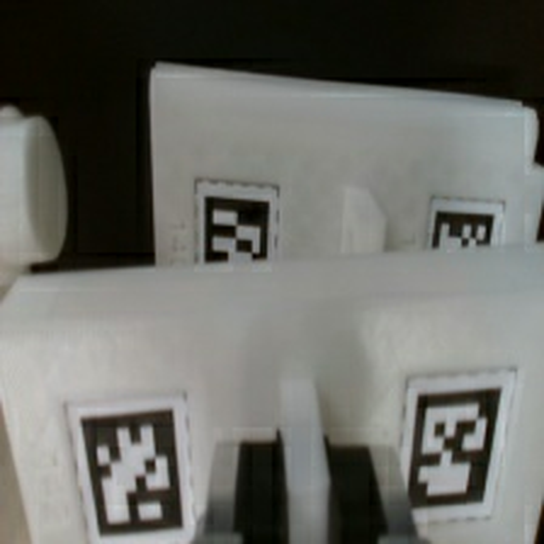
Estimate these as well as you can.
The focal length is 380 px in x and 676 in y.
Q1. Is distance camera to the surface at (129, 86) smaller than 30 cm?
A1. yes

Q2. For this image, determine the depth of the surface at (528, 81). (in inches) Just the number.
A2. 5.1

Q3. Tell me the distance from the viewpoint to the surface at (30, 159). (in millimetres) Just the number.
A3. 90

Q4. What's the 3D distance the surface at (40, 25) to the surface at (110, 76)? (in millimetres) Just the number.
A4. 21

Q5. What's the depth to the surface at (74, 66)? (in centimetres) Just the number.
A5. 11.8

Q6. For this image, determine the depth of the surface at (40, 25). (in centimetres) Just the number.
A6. 11.5

